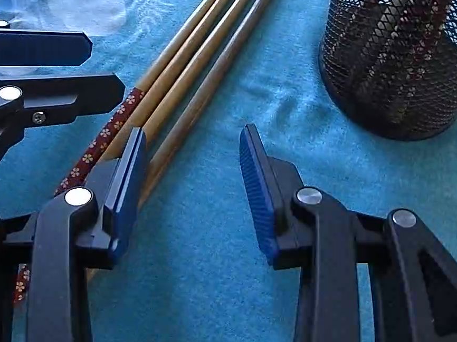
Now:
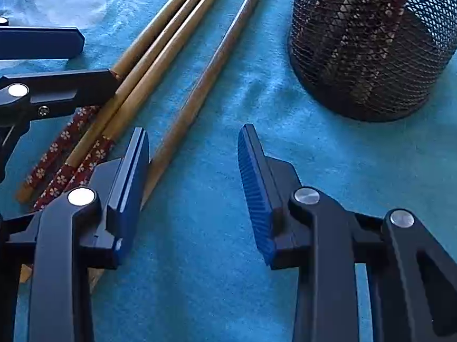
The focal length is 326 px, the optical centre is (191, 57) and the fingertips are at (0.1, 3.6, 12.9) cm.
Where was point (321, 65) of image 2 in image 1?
[357, 82]
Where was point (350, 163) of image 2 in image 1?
[383, 183]
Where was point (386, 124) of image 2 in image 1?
[418, 143]
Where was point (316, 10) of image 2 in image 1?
[352, 25]
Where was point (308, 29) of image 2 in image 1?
[344, 45]
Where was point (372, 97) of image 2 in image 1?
[407, 116]
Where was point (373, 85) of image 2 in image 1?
[409, 105]
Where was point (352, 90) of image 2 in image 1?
[388, 109]
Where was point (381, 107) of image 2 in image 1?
[414, 126]
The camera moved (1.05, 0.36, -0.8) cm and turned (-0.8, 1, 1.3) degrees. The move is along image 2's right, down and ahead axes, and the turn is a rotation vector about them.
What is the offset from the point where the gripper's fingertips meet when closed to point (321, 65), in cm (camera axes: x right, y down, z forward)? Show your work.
In image 1: (357, 82)
Lens distortion: too large to triangulate
Depth by eye: about 12.6 cm
Right of the camera: about 5.3 cm
Down from the camera: about 0.3 cm
From the fingertips = (right, down, depth) - fingertips = (5.3, 0.3, 12.6) - (0.1, 3.6, 12.9) = (5.2, -3.3, -0.3) cm
Is that point where the fingertips would close? no
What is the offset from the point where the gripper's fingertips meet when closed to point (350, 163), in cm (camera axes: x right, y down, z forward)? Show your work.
In image 1: (383, 183)
Lens distortion: too large to triangulate
Depth by eye: about 11.6 cm
Right of the camera: about 6.5 cm
Down from the camera: about 4.3 cm
From the fingertips = (right, down, depth) - fingertips = (6.5, 4.3, 11.6) - (0.1, 3.6, 12.9) = (6.4, 0.7, -1.3) cm
Is that point where the fingertips would close? no
